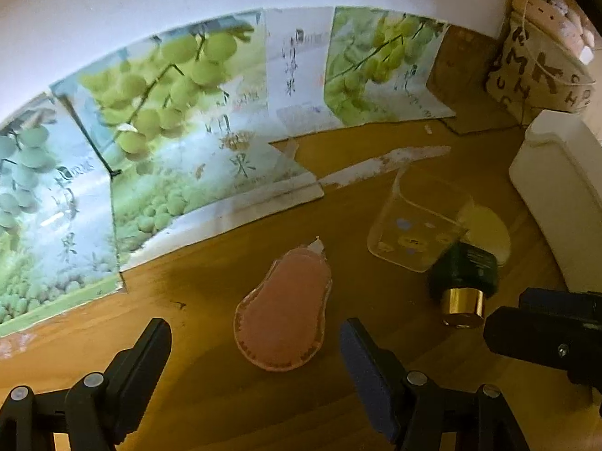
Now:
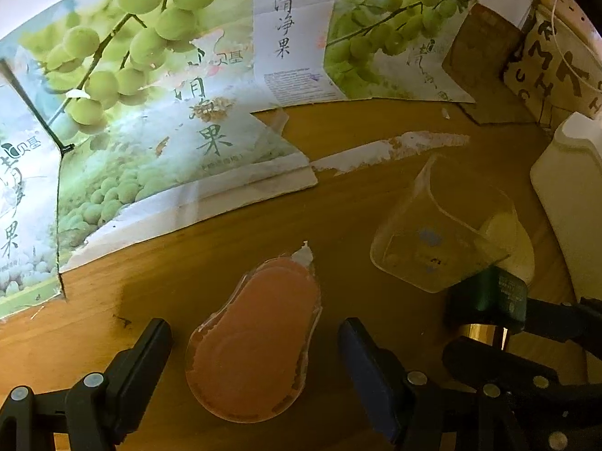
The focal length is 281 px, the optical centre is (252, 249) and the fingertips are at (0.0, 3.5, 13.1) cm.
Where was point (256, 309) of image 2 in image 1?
[284, 283]
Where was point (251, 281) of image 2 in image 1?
[280, 265]
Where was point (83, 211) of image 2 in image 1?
[138, 222]
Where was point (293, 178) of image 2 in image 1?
[304, 192]
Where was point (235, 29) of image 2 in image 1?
[252, 74]
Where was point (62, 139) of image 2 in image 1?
[111, 165]
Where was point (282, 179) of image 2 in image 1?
[296, 194]
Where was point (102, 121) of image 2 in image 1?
[145, 150]
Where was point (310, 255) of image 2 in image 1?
[321, 245]
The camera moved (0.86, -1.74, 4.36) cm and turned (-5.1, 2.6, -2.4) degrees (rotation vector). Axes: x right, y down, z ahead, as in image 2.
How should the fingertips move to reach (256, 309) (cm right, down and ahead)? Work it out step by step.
Same point in image 1: (284, 283)
Lens distortion: small
Without the rotation = (284, 283) rotated by (5.1, -2.6, 2.4) degrees = (270, 259)
Disparity in y = 259 − 309 = -50 px
Pixels from centre = 259 − 249 = 10 px
Depth = (focal length × move down − pixels from centre × move ahead) ÷ disparity = (281 × (-1.74) − 10 × 4.36) ÷ (-50) = (-488.94 − 43.6) ÷ (-50) = -532.54 ÷ (-50) = 10.7 cm
Right of the camera = (x − centre x) × depth ÷ focal length = (256 − 252) × 10.7 ÷ 281 = 0.2 cm
Down from the camera = (y − centre y) × depth ÷ focal length = (309 − 249) × 10.7 ÷ 281 = 2.3 cm
Offset = (right, down, depth) − fingertips = (0.2, 2.3, 10.7) − (0.0, 3.5, 13.1) = (0.2, -1.2, -2.4) cm
Would closing now pinch that exact spot? maybe
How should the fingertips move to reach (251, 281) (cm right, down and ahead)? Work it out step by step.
Same point in image 1: (280, 265)
Lens distortion: small
Without the rotation = (280, 265) rotated by (5.1, -2.6, 2.4) degrees = (267, 241)
Disparity in y = 241 − 281 = -40 px
Pixels from centre = 241 − 249 = -8 px
Depth = (focal length × move down − pixels from centre × move ahead) ÷ disparity = (281 × (-1.74) − (-8) × 4.36) ÷ (-40) = (-488.94 − (-34.88)) ÷ (-40) = -454.06 ÷ (-40) = 11.4 cm
Right of the camera = (x − centre x) × depth ÷ focal length = (251 − 252) × 11.4 ÷ 281 = 0.0 cm
Down from the camera = (y − centre y) × depth ÷ focal length = (281 − 249) × 11.4 ÷ 281 = 1.3 cm
Offset = (right, down, depth) − fingertips = (0.0, 1.3, 11.4) − (0.0, 3.5, 13.1) = (0.0, -2.2, -1.7) cm
Would closing now pinch that exact spot? no
